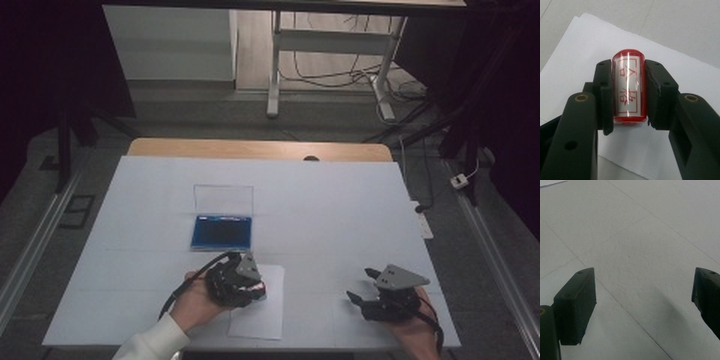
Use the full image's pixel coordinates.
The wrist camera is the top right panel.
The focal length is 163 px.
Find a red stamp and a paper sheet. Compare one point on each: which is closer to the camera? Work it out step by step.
Red stamp: pixel (628, 88), depth ≈ 10.0 cm
Paper sheet: pixel (682, 75), depth ≈ 13.9 cm
Depths: 10.0 < 13.9
Closer: red stamp
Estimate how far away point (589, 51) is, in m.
0.14
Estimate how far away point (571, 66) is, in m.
0.14
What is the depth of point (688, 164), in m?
0.07
